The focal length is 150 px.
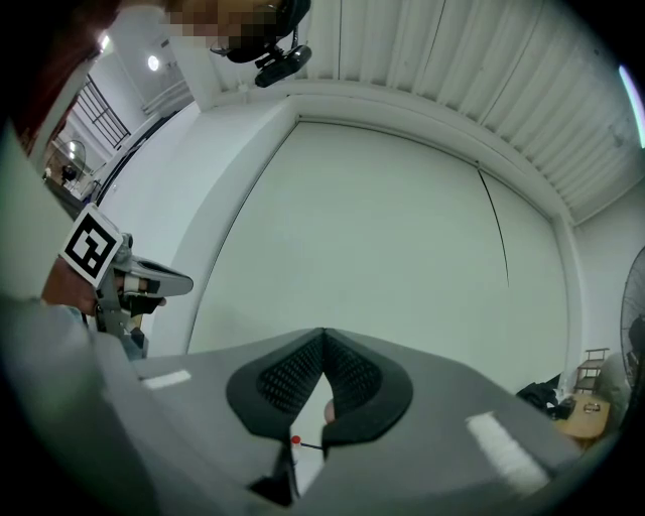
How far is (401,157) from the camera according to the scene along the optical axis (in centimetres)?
87.4

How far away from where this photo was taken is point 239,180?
0.704 metres

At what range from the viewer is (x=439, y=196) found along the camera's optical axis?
766mm

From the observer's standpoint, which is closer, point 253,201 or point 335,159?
point 253,201

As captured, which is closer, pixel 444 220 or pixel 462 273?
pixel 462 273

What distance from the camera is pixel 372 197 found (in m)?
0.755

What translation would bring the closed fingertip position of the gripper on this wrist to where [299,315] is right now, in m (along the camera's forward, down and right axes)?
(0.466, 0.187, -0.090)

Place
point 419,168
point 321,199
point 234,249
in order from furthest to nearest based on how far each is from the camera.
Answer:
point 419,168, point 321,199, point 234,249

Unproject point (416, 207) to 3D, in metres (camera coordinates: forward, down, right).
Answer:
(0.736, -0.263, 0.505)

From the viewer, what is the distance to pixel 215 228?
2.073 feet

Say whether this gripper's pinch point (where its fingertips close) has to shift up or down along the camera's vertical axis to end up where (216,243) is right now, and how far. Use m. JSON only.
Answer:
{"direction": "up", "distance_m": 0.112}

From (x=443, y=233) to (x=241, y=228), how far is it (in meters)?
1.059

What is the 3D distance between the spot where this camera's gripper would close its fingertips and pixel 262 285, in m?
0.572

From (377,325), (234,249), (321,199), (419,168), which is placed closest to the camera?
(377,325)

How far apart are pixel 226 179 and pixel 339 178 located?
0.590 m

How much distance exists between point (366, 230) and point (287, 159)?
2.239 ft

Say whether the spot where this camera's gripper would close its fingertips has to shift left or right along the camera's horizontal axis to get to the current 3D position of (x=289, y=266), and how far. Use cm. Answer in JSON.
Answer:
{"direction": "left", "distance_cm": 14.1}

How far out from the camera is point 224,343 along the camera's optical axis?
531 millimetres

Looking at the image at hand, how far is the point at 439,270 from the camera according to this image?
0.620 metres

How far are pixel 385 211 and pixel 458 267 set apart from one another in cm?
47.7

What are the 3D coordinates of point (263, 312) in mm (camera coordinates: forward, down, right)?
(576, 237, -249)

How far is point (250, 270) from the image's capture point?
2.084 ft

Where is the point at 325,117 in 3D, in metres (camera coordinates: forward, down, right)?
(1.005, -1.147, 0.006)

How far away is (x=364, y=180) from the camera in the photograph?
793mm

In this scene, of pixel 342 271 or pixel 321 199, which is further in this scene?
pixel 321 199

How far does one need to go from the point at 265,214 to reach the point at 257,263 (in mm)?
261

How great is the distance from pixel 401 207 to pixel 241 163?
0.882 metres
